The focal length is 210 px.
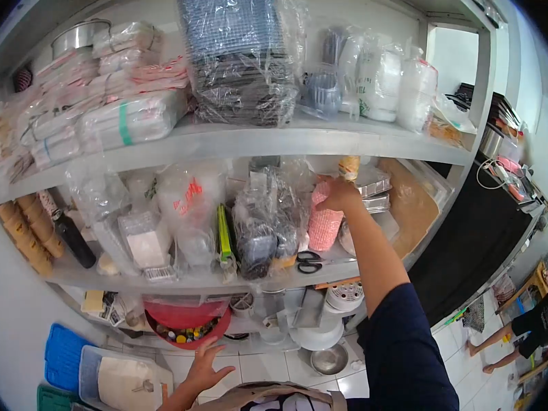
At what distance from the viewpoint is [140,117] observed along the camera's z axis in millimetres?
228

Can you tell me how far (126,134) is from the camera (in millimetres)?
238

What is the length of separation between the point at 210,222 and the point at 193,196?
0.361 ft

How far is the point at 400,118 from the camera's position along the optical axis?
14.65 inches

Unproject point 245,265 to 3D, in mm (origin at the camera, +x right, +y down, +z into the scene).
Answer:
(-69, 146, 498)

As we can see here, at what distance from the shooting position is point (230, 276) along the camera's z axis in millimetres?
522

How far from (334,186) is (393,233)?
0.285 m

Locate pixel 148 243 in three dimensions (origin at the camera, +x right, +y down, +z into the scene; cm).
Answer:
(-30.1, 8.9, 43.5)

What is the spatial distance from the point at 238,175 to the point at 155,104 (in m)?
0.455

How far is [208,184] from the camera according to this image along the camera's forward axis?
57.9 centimetres

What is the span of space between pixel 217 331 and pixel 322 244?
1.687 feet

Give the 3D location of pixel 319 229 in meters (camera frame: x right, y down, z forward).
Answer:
(0.133, 0.067, 0.596)

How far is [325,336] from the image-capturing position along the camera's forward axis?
1.107m

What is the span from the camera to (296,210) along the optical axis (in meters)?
0.573

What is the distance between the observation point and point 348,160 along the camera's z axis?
575mm

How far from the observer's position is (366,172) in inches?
24.01

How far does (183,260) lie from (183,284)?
80 mm

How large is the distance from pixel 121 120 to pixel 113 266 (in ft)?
1.518
